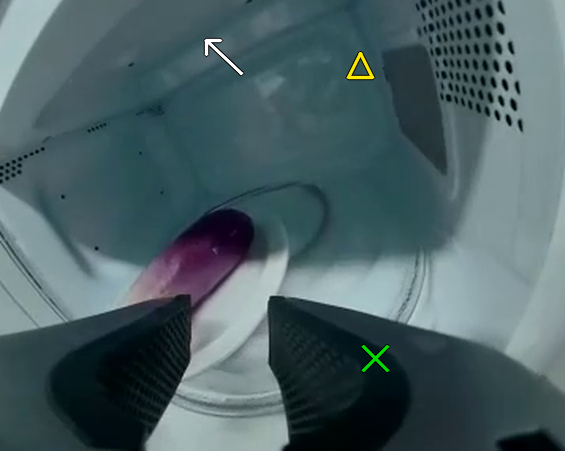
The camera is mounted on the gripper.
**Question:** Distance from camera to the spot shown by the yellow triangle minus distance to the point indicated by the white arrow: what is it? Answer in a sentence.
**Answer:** The spot shown by the yellow triangle is farther from the camera than the point indicated by the white arrow by 1.8 in.

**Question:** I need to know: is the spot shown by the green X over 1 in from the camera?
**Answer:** yes

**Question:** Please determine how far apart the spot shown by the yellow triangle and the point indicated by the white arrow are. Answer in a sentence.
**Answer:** A string stretched from the spot shown by the yellow triangle to the point indicated by the white arrow would measure 6.4 in.

